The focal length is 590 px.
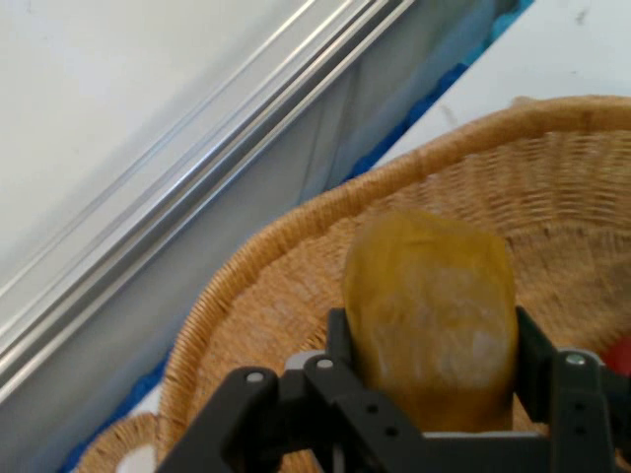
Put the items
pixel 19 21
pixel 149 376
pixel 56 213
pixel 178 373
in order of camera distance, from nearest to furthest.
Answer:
pixel 178 373 → pixel 19 21 → pixel 56 213 → pixel 149 376

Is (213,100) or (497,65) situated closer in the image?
(497,65)

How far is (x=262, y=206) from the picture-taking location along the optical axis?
65.9cm

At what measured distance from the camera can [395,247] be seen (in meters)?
0.16

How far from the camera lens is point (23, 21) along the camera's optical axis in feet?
1.42

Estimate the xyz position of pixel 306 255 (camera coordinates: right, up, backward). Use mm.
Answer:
(-6, -12, -365)

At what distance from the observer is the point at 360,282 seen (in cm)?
16.5

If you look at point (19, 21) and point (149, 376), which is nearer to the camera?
point (19, 21)

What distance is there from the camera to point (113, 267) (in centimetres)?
49.8

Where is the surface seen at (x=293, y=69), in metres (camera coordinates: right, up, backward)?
(-0.021, 0.150, -0.538)

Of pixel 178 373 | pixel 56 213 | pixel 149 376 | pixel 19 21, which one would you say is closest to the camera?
pixel 178 373

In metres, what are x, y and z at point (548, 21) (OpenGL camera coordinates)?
(0.180, 0.167, -0.467)

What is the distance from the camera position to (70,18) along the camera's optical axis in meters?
0.46

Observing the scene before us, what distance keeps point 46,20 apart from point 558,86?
37.8 centimetres

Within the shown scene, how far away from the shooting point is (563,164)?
350 mm

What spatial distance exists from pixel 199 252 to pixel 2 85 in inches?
9.41

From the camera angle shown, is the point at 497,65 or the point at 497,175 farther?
the point at 497,65

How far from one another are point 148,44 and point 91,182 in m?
0.13

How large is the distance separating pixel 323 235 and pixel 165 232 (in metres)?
0.21

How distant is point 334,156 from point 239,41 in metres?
0.22

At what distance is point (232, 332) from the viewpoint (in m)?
0.36

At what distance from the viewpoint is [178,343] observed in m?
0.34

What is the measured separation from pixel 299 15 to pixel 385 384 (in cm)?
48.9
